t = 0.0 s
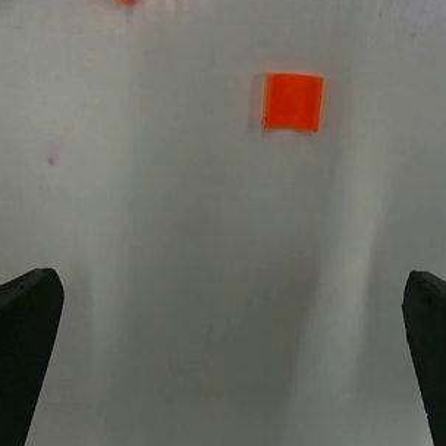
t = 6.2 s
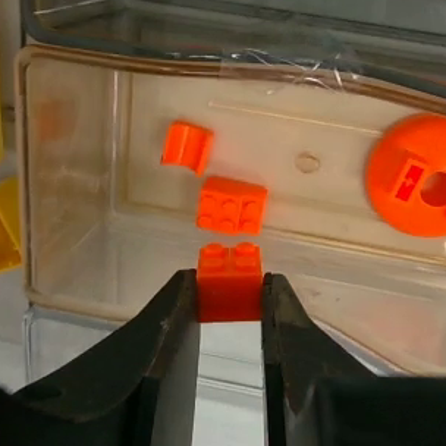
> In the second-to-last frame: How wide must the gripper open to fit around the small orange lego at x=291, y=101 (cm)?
1.7
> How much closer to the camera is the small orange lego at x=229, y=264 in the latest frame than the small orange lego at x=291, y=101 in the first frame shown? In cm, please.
2.4
